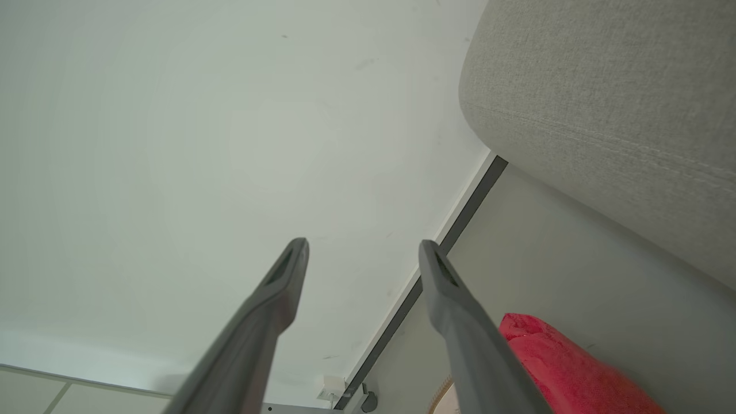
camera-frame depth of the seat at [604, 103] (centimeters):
18
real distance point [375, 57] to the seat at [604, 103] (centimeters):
49
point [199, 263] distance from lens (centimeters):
76
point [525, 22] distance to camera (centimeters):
25
